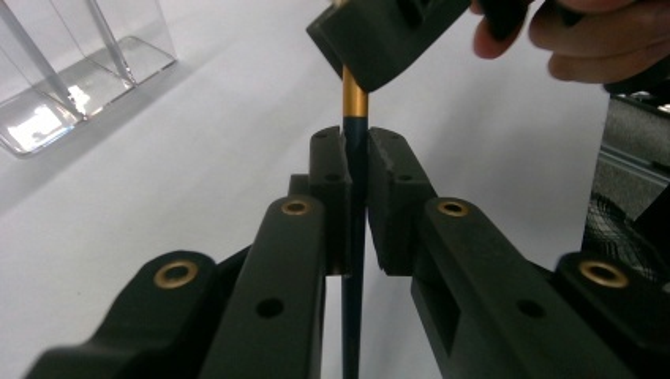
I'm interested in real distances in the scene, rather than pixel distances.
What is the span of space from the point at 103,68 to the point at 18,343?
0.164 metres

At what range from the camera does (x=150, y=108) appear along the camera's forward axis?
24.3 cm

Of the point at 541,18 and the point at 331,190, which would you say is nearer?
the point at 331,190

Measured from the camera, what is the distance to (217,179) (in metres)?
0.212

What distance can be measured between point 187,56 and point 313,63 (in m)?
0.103

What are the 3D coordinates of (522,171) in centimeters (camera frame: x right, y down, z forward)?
(12.9, -1.3, 23.6)

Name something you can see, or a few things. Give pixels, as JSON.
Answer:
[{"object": "thin dark brush", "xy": [353, 237]}, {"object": "clear plastic compartment box", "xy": [71, 71]}, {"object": "gold metal band", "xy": [354, 101]}]

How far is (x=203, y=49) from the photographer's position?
28.5 cm

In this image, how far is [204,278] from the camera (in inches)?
2.37

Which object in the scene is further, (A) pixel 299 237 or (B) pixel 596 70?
(B) pixel 596 70

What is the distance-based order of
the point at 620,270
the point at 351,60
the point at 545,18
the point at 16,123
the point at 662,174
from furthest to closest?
the point at 662,174 > the point at 16,123 > the point at 545,18 > the point at 351,60 > the point at 620,270

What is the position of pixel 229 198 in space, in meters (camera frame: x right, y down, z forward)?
(-0.063, 0.005, 0.205)

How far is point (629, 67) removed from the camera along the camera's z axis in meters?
0.148

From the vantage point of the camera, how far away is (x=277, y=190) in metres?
0.211

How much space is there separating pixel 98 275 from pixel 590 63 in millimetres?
258

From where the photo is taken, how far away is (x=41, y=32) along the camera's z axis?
0.606 ft

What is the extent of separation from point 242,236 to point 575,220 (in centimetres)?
20.7

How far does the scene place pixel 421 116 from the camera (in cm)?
25.9
